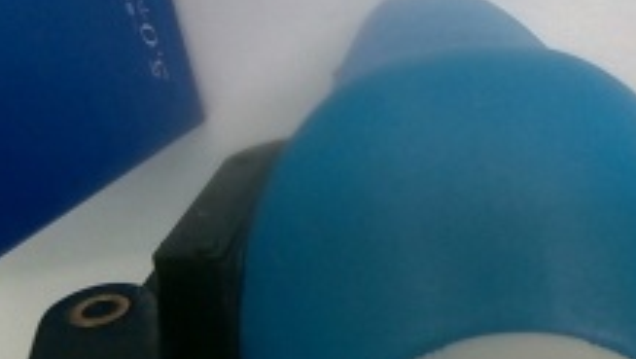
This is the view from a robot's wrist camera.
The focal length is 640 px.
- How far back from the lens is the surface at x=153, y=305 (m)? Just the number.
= 0.074
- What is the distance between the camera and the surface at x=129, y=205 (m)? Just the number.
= 0.240
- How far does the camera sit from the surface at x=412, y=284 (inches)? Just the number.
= 2.5
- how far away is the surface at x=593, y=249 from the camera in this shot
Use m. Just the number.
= 0.063
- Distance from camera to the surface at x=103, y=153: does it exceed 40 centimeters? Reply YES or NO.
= NO.
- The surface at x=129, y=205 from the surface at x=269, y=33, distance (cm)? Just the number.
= 8.2
